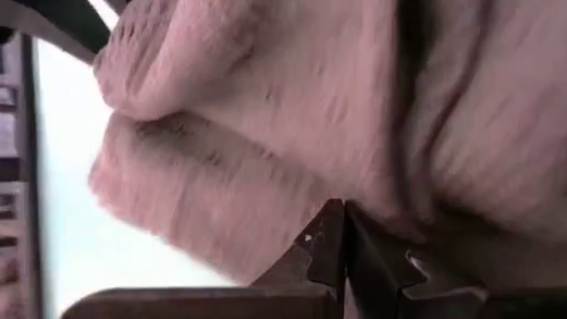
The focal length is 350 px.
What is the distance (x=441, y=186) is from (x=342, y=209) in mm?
26

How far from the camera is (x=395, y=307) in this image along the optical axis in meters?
0.06

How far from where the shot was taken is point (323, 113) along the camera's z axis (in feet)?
0.33

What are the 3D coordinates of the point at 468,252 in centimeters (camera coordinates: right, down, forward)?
(4.6, 2.3, 8.3)

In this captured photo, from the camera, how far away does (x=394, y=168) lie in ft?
0.29

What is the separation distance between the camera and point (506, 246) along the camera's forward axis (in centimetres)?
7.9

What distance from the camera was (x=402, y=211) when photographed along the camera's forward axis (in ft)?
0.29

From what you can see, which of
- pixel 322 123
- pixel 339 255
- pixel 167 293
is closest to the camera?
pixel 167 293

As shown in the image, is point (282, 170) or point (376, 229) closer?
point (376, 229)

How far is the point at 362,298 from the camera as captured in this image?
81mm

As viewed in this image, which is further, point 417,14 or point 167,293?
point 417,14

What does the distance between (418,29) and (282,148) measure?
52 millimetres

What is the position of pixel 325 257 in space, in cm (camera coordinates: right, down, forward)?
(0.8, 1.9, 6.8)

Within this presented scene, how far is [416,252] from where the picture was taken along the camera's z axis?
0.226ft

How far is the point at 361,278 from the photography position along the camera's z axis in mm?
80

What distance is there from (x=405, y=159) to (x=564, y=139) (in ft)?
0.11

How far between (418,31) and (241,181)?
71 millimetres

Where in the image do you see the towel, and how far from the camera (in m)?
[395,98], 0.085 m
